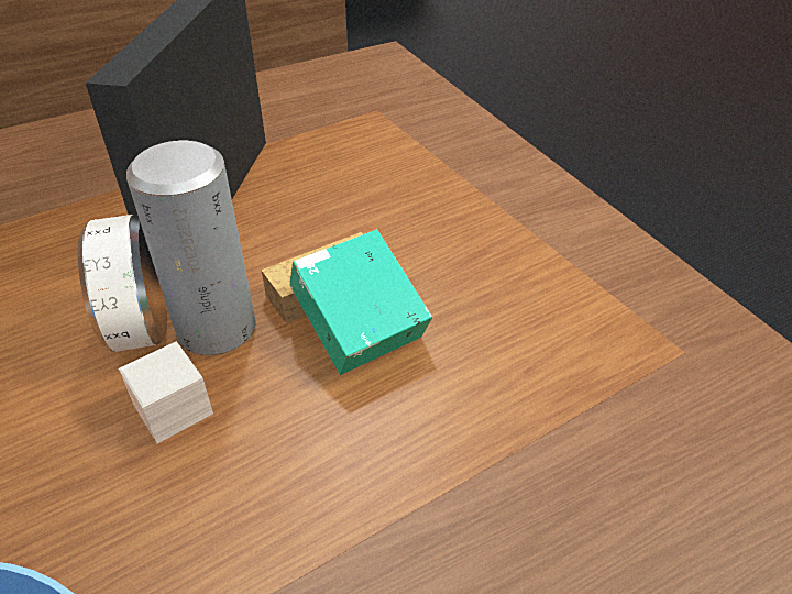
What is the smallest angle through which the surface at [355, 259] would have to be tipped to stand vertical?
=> 68 degrees
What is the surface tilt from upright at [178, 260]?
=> 0 degrees
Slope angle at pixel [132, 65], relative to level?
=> 0 degrees
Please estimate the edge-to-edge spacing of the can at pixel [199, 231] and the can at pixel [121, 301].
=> 0.6cm
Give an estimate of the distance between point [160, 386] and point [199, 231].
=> 9.0cm
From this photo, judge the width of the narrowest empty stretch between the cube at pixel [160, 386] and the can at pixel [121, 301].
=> 1.6cm
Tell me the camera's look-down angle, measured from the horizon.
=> 43 degrees
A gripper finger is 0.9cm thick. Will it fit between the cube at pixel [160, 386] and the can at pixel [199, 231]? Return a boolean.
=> True
